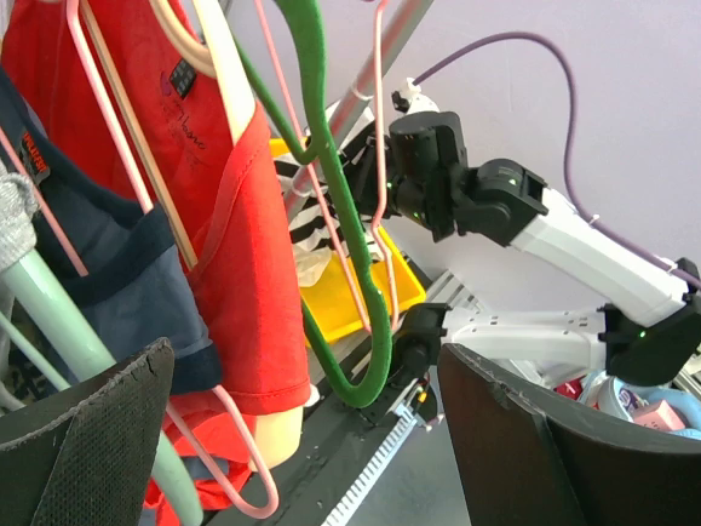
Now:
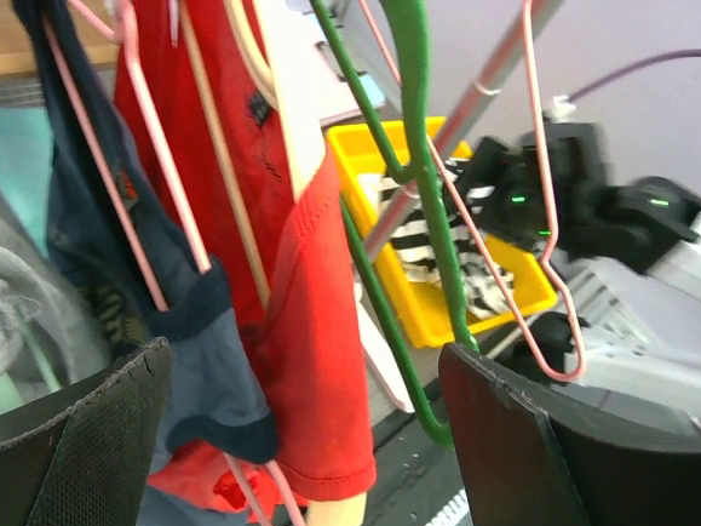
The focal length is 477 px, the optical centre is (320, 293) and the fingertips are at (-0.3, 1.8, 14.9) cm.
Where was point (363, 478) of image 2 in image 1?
[302, 391]
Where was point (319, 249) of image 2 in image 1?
[257, 184]
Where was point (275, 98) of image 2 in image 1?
[208, 63]
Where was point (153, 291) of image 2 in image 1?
[73, 259]
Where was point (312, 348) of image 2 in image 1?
[255, 269]
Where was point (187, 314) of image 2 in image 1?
[128, 258]
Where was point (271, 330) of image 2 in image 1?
[208, 271]
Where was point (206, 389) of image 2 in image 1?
[145, 332]
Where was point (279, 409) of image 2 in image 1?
[220, 341]
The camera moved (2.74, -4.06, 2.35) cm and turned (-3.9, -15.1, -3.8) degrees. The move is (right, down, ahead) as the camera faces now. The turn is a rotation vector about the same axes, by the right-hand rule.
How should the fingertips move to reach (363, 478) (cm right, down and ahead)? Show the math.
Same point in image 1: (302, 391)
Lens distortion: small
Corrected for the turn = (302, 391) rotated by (3.9, 15.1, 3.8) degrees = (423, 362)
Disparity in y = 362 - 478 = -116 px
Pixels from centre = 362 - 293 = 69 px
Depth = (focal length · move down - pixels from centre · move ahead) / disparity = (477 · (-4.06) - 69 · 2.35) / (-116) = (-1936.62 - 162.15) / (-116) = -2098.77 / (-116) = 18.1 cm
Right of the camera = (x - centre x) · depth / focal length = (363 - 320) · 18.1 / 477 = 1.6 cm
Down from the camera = (y - centre y) · depth / focal length = (478 - 293) · 18.1 / 477 = 7.0 cm
From the fingertips = (right, down, depth) - fingertips = (1.6, 7.0, 18.1) - (-0.3, 1.8, 14.9) = (1.9, 5.2, 3.2) cm
Between the fingers? no
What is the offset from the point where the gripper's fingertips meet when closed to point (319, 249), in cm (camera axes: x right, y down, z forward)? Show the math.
Same point in image 1: (257, 184)
Lens distortion: small
Corrected for the turn = (257, 184) rotated by (3.9, 15.1, 3.8) degrees = (392, 149)
Disparity in y = 149 - 249 = -100 px
Pixels from centre = 149 - 293 = -144 px
Depth = (focal length · move down - pixels from centre · move ahead) / disparity = (477 · (-4.06) - (-144) · 2.35) / (-100) = (-1936.62 - (-338.4)) / (-100) = -1598.22 / (-100) = 16.0 cm
Right of the camera = (x - centre x) · depth / focal length = (319 - 320) · 16.0 / 477 = 0.0 cm
Down from the camera = (y - centre y) · depth / focal length = (249 - 293) · 16.0 / 477 = -1.5 cm
From the fingertips = (right, down, depth) - fingertips = (0.0, -1.5, 16.0) - (-0.3, 1.8, 14.9) = (0.3, -3.3, 1.1) cm
Between the fingers? no
